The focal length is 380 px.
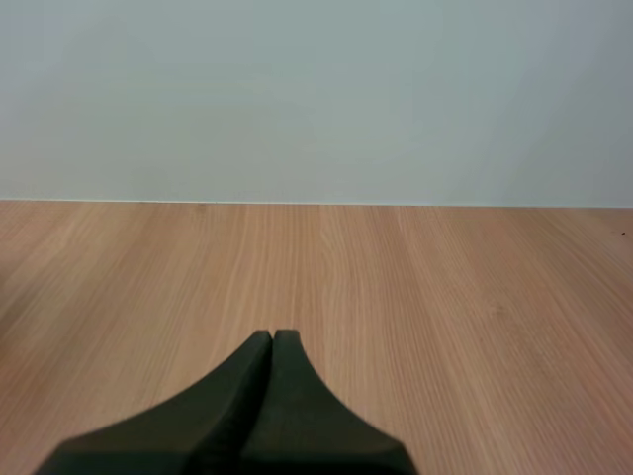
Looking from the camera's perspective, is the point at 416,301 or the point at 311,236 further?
the point at 311,236

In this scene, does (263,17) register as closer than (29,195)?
Yes

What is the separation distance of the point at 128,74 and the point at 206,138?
0.088 m

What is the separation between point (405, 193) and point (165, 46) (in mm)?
279

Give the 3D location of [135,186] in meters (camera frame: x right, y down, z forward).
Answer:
(-0.203, -0.061, 0.421)

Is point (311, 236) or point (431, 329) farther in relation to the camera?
point (311, 236)

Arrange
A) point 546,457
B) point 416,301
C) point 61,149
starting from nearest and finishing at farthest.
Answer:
point 546,457, point 416,301, point 61,149

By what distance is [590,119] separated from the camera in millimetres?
385

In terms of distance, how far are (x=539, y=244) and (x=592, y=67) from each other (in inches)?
6.78

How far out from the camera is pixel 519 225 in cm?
41.2

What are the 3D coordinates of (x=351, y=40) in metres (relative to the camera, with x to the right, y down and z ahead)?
(0.029, -0.179, 0.338)

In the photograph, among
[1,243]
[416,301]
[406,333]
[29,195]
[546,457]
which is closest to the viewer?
[546,457]

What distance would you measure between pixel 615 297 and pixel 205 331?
13.41 inches

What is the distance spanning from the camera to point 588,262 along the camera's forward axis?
1.188 feet

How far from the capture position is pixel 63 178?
1.358 feet

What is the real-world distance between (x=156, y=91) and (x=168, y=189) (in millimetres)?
106

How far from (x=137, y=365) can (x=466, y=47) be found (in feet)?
1.228

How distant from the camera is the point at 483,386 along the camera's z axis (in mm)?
251

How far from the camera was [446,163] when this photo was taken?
412 millimetres

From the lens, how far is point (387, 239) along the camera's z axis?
1.262 ft

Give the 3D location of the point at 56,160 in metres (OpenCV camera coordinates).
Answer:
(-0.277, -0.085, 0.402)

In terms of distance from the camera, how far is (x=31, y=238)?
1.219 ft

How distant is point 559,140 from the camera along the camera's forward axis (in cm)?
39.8
